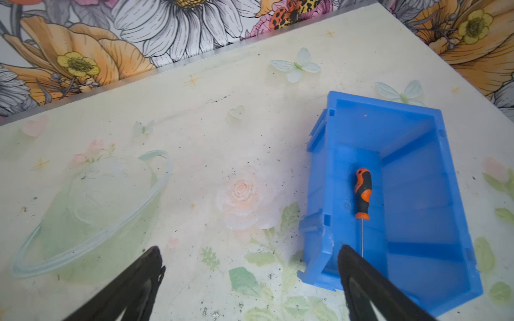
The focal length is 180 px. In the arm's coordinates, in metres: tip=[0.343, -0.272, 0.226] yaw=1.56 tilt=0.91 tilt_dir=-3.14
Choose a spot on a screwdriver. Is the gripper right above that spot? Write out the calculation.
Screwdriver: pixel (363, 186)
Where the gripper would land: (252, 250)
Offset right in the picture ≈ 0.185 m
Offset up in the picture ≈ 0.088 m
Picture right, in the arm's axes = (cos(yaw), sin(yaw)) = (cos(1.56), sin(1.56)) = (0.011, 1.000)
Picture up, in the arm's axes = (-sin(yaw), cos(yaw)) = (-1.000, 0.011)
Move = offset right × picture right + offset up × picture up = 0.185 × (0.011, 1.000) + 0.088 × (-1.000, 0.011) = (-0.086, 0.186) m
Goal = tip + move = (0.343, -0.272) + (-0.086, 0.186) = (0.257, -0.086) m
Distance to move = √((-0.086)² + 0.186²) = 0.205 m
Lined up (within 0.02 m)? 0.205 ≥ 0.02, so no
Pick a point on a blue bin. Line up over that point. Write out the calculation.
Blue bin: pixel (388, 137)
Where the gripper would land: (252, 250)
Offset right in the picture ≈ 0.233 m
Offset up in the picture ≈ 0.161 m
Picture right, in the arm's axes = (cos(yaw), sin(yaw)) = (cos(1.56), sin(1.56)) = (0.011, 1.000)
Picture up, in the arm's axes = (-sin(yaw), cos(yaw)) = (-1.000, 0.011)
Move = offset right × picture right + offset up × picture up = 0.233 × (0.011, 1.000) + 0.161 × (-1.000, 0.011) = (-0.158, 0.235) m
Goal = tip + move = (0.343, -0.272) + (-0.158, 0.235) = (0.185, -0.037) m
Distance to move = √((-0.158)² + 0.235²) = 0.283 m
Lined up before the move (within 0.02 m)? 0.283 ≥ 0.02, so no
